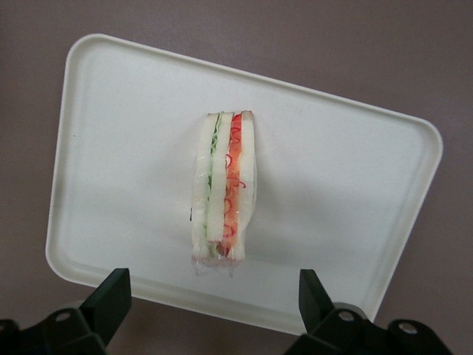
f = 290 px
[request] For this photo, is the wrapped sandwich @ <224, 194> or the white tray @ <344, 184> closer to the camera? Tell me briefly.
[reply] It looks like the wrapped sandwich is nearer.
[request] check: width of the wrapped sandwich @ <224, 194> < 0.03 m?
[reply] No.
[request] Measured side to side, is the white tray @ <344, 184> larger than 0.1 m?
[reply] Yes.
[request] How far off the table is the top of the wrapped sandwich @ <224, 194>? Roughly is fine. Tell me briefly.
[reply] Its top is 0.11 m up.
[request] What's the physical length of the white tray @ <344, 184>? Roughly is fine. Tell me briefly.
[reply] It's about 0.39 m long.
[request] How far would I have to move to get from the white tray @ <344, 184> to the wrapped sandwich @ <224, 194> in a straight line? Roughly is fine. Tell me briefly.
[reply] Looks like 0.15 m.
